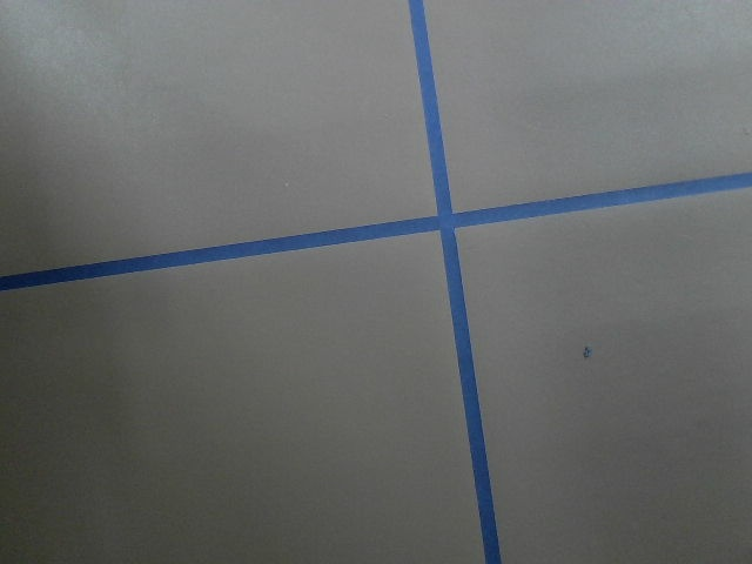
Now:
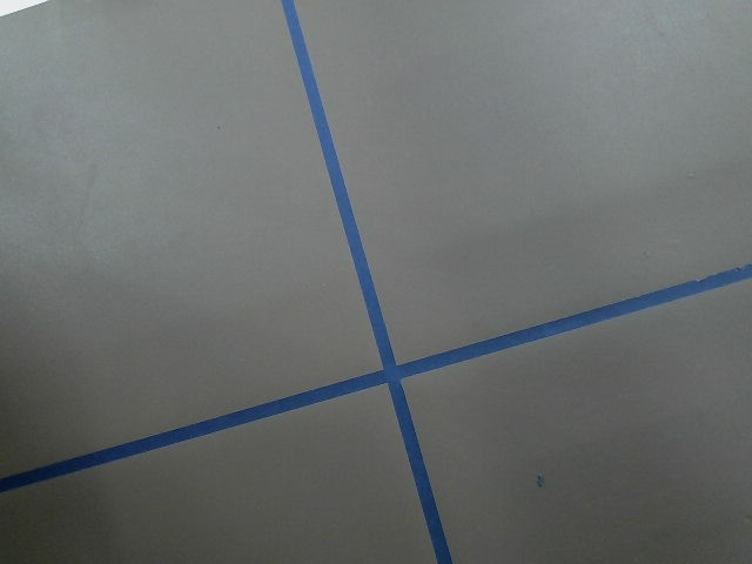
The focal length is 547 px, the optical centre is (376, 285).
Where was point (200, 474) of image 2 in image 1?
[228, 297]
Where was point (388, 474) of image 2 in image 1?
[427, 323]
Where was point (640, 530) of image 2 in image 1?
[683, 416]
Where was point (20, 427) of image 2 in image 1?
[41, 224]
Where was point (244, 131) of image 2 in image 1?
out of view
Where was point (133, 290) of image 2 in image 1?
[175, 94]
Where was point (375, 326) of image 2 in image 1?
[435, 167]
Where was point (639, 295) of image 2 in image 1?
[730, 174]
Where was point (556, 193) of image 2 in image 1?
[659, 48]
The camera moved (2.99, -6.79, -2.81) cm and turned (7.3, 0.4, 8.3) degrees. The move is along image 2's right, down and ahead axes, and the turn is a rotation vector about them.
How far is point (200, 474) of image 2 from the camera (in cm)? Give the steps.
In image 1: (228, 297)
Lens distortion: small
Without the rotation = (228, 297) rotated by (-7.3, -0.4, -8.3) degrees = (230, 389)
Shift in y = 389 - 474 = -85 px
Pixels from centre = 389 - 285 = 104 px
Depth = (focal length * move down - pixels from centre * move ahead) / shift = (547 * (-6.79) - 104 * (-2.81)) / (-85) = (-3714.13 - (-292.24)) / (-85) = -3421.89 / (-85) = 40.3 cm
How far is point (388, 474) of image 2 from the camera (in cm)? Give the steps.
In image 1: (427, 323)
Lens distortion: small
Without the rotation = (427, 323) rotated by (-7.3, -0.4, -8.3) degrees = (434, 386)
Shift in y = 386 - 474 = -88 px
Pixels from centre = 386 - 285 = 101 px
Depth = (focal length * move down - pixels from centre * move ahead) / shift = (547 * (-6.79) - 101 * (-2.81)) / (-88) = (-3714.13 - (-283.81)) / (-88) = -3430.32 / (-88) = 39.0 cm
